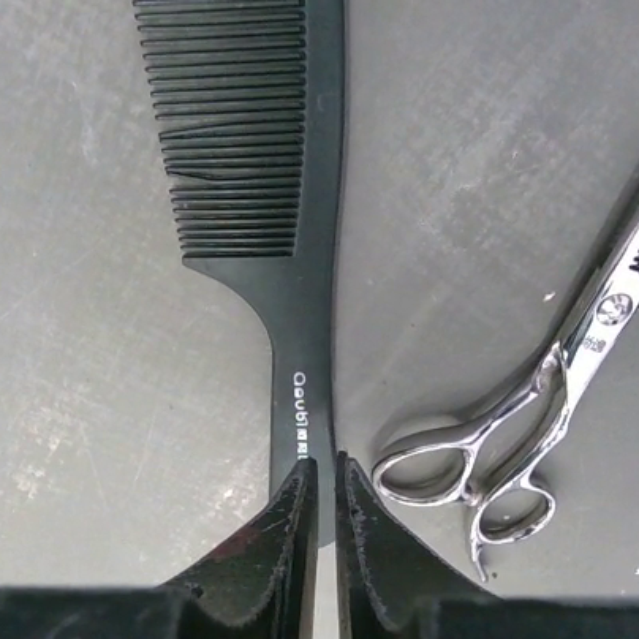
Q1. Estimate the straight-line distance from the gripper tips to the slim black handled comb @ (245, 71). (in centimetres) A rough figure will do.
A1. About 9 cm from the slim black handled comb @ (245, 71).

